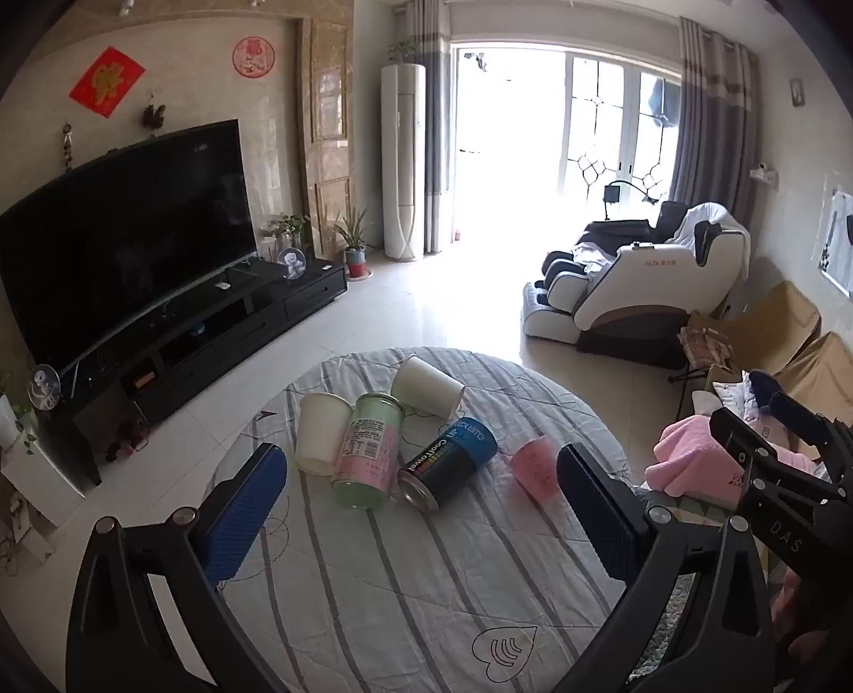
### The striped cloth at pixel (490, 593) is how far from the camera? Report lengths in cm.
26.2 centimetres

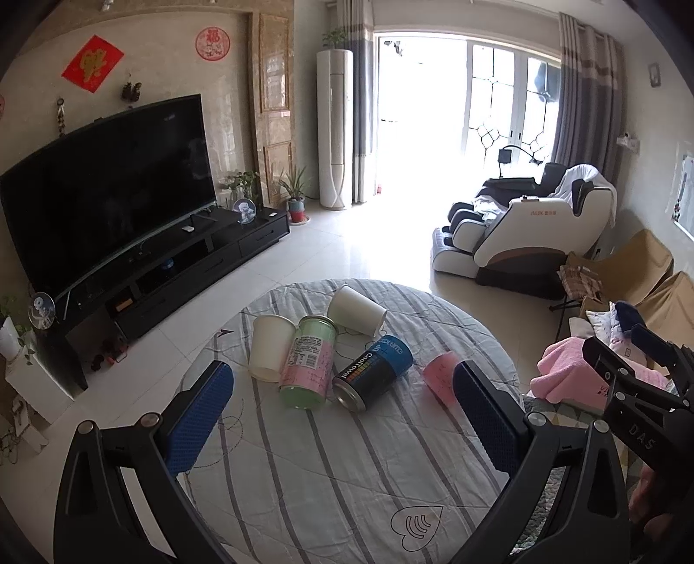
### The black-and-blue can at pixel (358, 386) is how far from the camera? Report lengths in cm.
32.2 centimetres

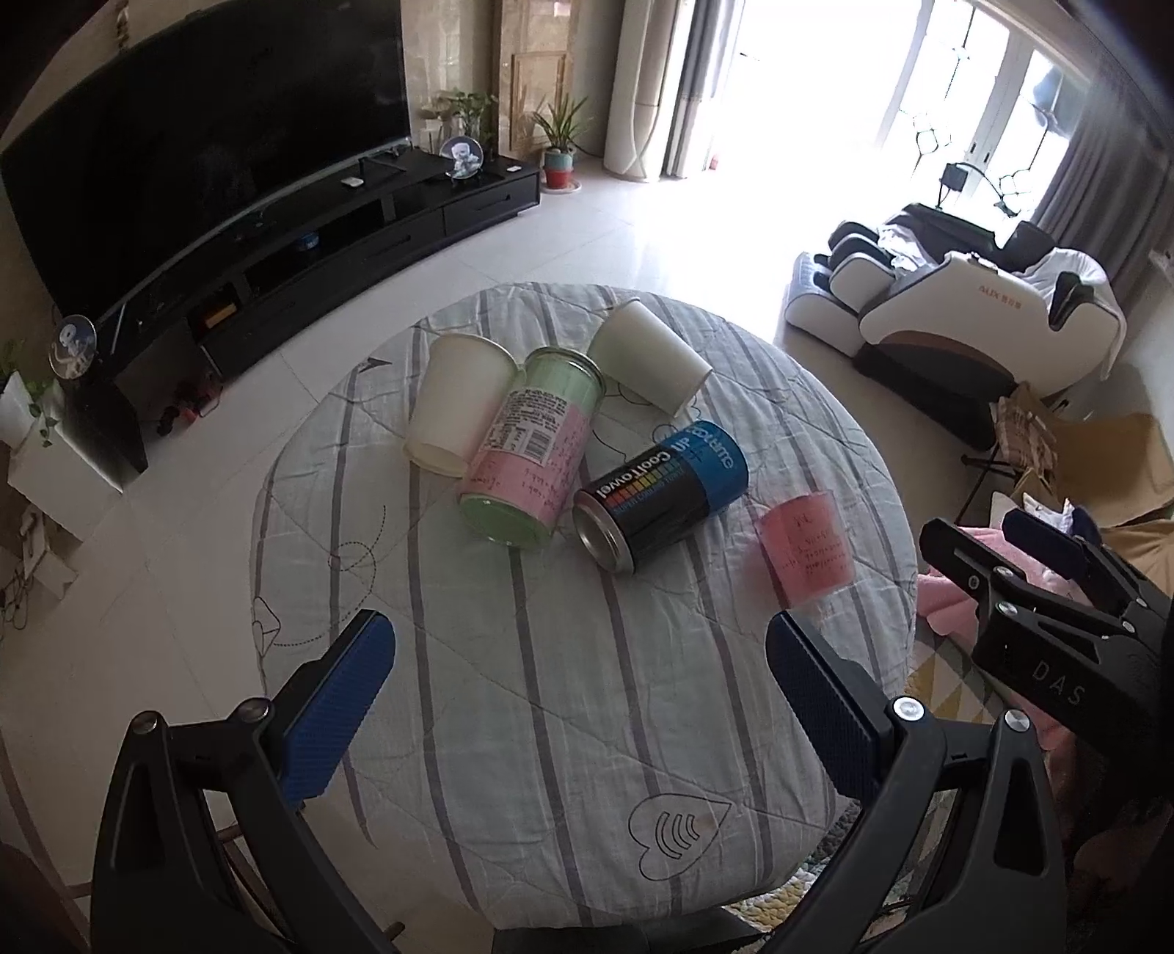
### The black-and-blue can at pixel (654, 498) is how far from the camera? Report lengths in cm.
26.9 centimetres

